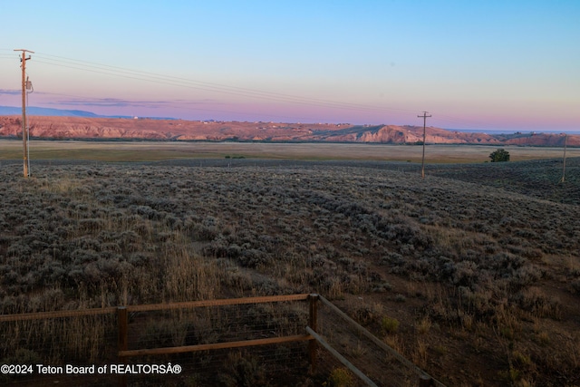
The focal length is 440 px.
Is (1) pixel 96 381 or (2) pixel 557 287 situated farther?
(2) pixel 557 287

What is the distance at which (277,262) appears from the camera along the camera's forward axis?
1209cm

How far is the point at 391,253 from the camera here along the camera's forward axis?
44.1ft

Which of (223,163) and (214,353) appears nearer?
(214,353)

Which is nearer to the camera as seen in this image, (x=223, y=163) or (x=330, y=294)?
(x=330, y=294)

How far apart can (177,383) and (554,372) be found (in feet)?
17.9

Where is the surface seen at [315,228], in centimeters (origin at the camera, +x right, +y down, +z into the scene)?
(99, 135, 1672)

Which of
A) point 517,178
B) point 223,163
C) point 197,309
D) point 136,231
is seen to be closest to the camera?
point 197,309

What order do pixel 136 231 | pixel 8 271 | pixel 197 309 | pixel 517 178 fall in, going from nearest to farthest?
pixel 197 309 < pixel 8 271 < pixel 136 231 < pixel 517 178

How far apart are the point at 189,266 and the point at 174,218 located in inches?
244

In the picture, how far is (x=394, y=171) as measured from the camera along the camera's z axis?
2151 inches

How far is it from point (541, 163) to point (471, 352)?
6810 centimetres

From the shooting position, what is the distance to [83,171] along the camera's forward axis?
104ft

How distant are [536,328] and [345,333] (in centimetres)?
356

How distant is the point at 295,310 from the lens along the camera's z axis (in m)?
8.35

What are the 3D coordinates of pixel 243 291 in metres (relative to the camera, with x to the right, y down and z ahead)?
(-1.03, 2.16, 9.66)

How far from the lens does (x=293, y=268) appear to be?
37.4 feet

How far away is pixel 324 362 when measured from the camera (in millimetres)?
6656

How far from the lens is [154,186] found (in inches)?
993

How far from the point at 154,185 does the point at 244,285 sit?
1729 centimetres

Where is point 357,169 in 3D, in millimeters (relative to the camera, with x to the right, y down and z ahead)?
(8478, -2959, 55031)

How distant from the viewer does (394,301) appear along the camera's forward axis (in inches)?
383

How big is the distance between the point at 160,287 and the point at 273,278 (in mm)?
2586
